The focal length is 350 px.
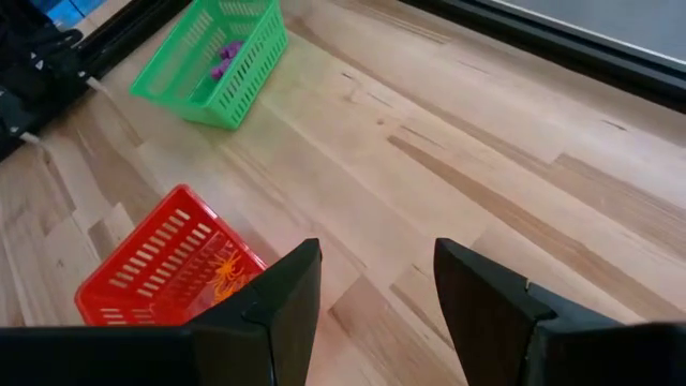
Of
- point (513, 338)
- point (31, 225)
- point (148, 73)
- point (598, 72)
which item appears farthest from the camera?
point (31, 225)

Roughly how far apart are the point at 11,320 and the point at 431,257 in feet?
1.320

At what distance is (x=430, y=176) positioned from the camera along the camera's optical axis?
27.7 centimetres

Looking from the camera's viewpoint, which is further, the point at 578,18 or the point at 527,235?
the point at 578,18

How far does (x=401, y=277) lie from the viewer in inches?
9.80

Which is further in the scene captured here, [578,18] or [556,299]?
[578,18]

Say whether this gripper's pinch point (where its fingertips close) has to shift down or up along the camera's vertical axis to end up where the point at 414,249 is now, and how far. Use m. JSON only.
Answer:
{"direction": "down", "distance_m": 0.023}

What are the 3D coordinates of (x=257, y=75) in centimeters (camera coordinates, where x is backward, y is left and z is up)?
(-36.2, 9.6, 12.2)

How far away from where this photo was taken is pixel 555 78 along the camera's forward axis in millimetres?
282

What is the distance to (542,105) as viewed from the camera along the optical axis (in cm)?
27.5

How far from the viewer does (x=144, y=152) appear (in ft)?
1.266

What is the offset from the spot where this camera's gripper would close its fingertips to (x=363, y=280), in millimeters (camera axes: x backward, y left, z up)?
(-146, 0, -46)

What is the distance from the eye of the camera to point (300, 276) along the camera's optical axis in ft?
0.256

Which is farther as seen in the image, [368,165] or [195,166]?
[195,166]

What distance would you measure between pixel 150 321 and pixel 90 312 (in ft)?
0.152

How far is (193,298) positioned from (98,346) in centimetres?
27.7

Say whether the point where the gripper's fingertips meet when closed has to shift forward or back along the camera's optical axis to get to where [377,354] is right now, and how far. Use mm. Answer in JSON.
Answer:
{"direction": "forward", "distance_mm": 122}

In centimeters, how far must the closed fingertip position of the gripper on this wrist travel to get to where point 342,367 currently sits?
16.0

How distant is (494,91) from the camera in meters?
0.294

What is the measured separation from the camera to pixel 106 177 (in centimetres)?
38.6

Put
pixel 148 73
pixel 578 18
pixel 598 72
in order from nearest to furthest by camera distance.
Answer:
pixel 598 72 → pixel 578 18 → pixel 148 73

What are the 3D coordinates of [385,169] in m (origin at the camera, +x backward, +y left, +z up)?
(-0.291, -0.030, 0.019)

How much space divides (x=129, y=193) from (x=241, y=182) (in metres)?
0.137

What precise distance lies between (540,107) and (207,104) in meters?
0.282

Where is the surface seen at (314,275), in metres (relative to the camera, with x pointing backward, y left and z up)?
(-0.090, 0.009, -0.021)

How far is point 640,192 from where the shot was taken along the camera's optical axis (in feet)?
0.747

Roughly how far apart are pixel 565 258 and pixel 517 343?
0.196 m
